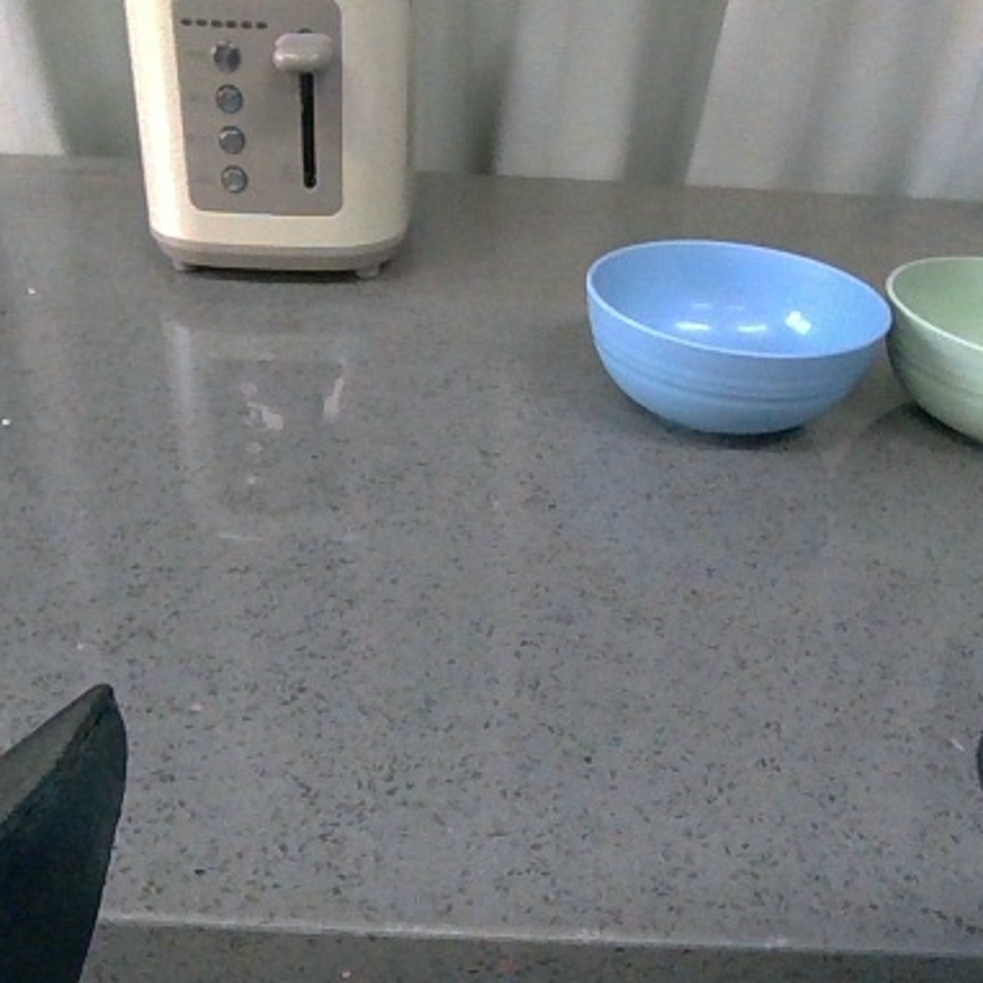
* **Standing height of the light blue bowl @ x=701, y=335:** 2.2 inches
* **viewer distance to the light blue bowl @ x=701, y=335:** 20.4 inches
